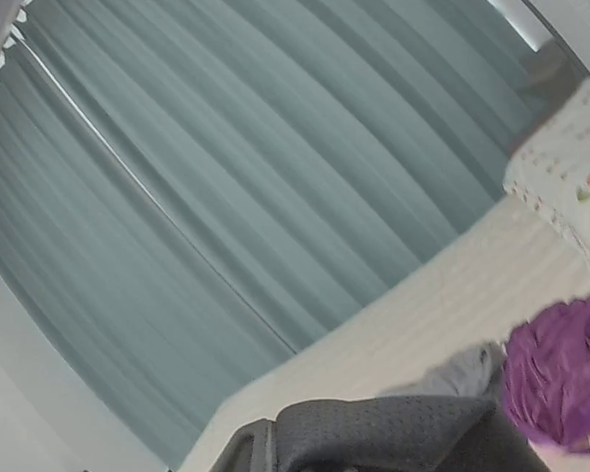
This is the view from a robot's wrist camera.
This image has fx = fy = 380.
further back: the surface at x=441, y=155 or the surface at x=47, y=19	the surface at x=47, y=19
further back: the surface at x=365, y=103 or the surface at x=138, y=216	the surface at x=138, y=216
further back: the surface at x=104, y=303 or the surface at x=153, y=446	the surface at x=153, y=446
